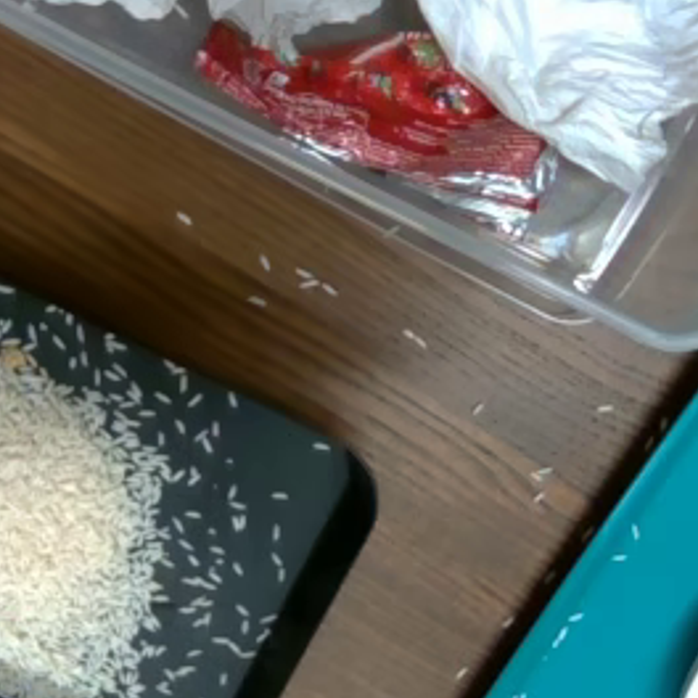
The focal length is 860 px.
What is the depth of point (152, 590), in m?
0.36
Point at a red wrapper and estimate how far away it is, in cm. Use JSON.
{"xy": [379, 104], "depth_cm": 29.1}
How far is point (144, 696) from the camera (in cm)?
36.6
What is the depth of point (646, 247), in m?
0.33
